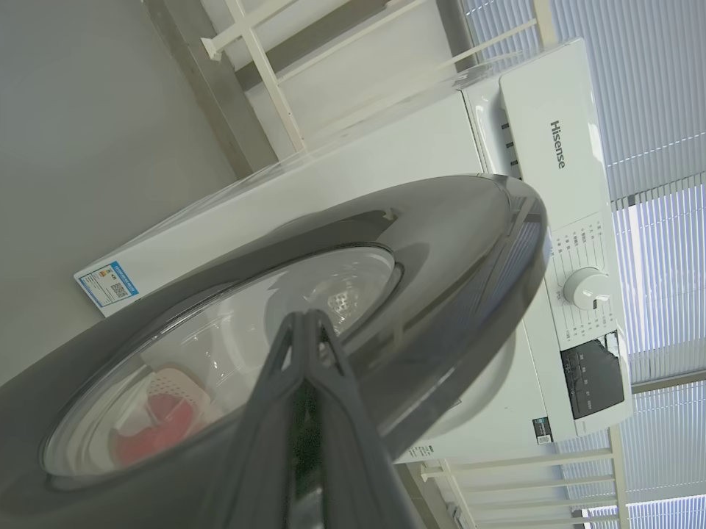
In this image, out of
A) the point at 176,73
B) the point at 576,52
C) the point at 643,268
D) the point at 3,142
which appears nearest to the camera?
the point at 576,52

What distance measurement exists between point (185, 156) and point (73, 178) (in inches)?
12.78

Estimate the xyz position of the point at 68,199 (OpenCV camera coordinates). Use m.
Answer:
(-0.513, -0.117, 0.590)

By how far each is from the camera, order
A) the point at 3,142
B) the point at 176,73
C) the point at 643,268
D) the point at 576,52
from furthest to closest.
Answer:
the point at 643,268 > the point at 176,73 > the point at 3,142 > the point at 576,52

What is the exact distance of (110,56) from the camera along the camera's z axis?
74.9cm

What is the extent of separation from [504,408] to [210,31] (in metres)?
1.21

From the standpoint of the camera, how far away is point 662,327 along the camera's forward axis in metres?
1.47

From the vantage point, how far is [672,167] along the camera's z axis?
3.911 ft

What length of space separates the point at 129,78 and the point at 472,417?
1.02m

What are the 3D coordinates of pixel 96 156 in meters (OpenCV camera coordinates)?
(-0.513, -0.216, 0.662)

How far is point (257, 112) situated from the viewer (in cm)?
112.5

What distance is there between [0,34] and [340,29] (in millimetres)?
787

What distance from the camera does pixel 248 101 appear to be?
3.628 feet

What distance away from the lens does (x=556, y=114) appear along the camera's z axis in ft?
1.27

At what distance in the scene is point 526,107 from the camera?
1.249ft

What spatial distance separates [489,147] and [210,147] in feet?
2.79

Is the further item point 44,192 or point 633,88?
point 633,88

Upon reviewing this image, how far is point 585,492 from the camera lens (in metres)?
1.66

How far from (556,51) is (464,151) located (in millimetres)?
124

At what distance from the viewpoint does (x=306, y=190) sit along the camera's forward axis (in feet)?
1.41

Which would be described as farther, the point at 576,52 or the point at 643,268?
the point at 643,268

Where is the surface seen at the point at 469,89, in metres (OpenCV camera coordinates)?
(0.117, -0.177, 0.370)

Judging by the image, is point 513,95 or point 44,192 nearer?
point 513,95
